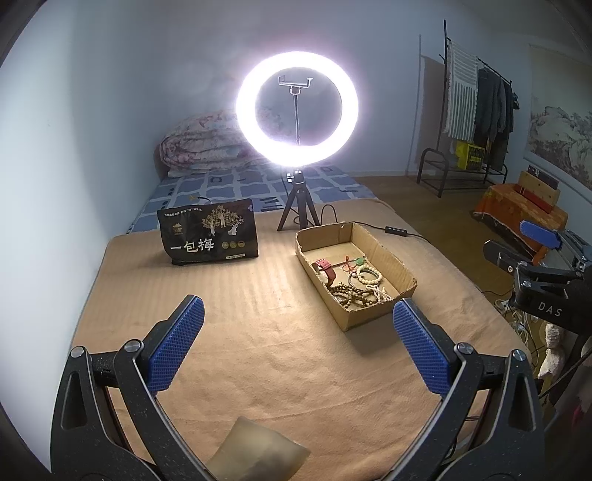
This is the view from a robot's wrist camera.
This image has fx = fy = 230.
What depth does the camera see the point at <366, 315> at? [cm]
36 cm
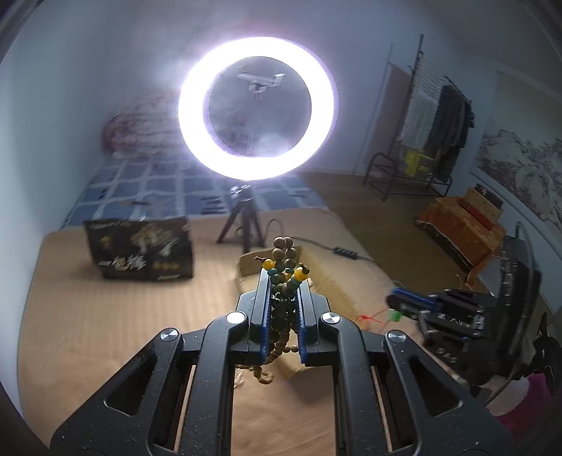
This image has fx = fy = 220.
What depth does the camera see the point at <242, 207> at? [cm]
44 cm
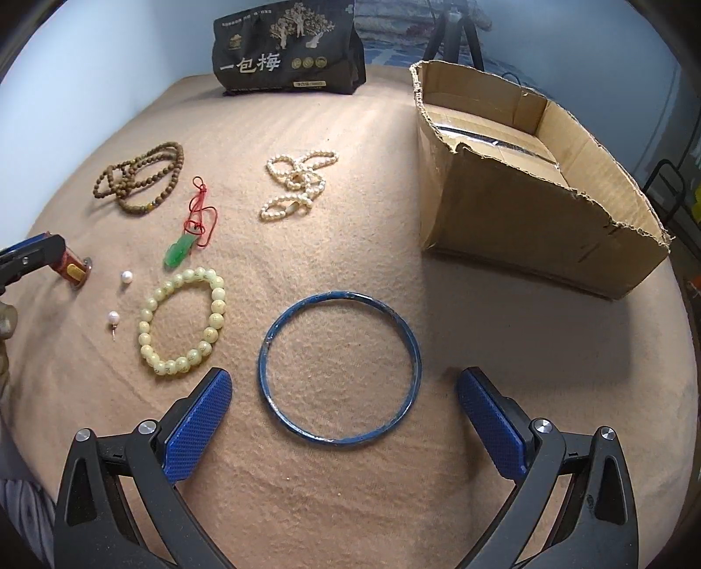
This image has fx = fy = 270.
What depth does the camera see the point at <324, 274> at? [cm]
14 cm
